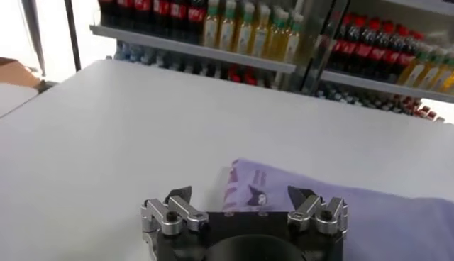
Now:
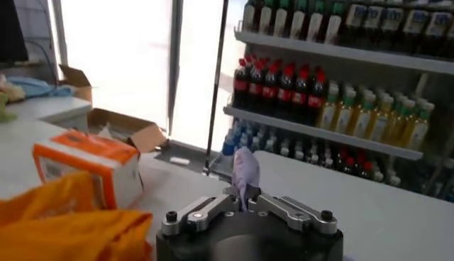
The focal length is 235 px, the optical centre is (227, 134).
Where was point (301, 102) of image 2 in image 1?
[180, 16]
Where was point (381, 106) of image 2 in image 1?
[260, 19]
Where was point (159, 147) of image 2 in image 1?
[34, 89]
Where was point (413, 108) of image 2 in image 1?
[287, 20]
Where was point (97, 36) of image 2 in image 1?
out of view
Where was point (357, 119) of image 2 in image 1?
[239, 34]
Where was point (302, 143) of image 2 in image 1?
[192, 67]
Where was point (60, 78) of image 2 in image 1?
out of view
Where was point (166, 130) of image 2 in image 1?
[37, 70]
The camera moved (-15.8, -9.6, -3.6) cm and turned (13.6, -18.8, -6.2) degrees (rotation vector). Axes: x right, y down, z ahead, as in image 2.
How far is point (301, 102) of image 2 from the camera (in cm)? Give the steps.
Same point in image 1: (180, 16)
Lens distortion: small
Without the rotation = (180, 16) rotated by (-13.6, 18.8, 6.2) degrees = (268, 80)
Shift in x = 268 - 301 = -33 px
Pixels from centre = 268 - 227 = 41 px
Depth = (focal length * move right - pixels from centre * move ahead) / shift = (235 * (-15.8) - 41 * (-3.6)) / (-33) = (-3713 - (-147.6)) / (-33) = -3565.4 / (-33) = 108.0 cm
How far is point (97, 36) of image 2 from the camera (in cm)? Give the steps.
Same point in image 1: out of view, so can't triangulate
Depth by eye ~ 202.8 cm
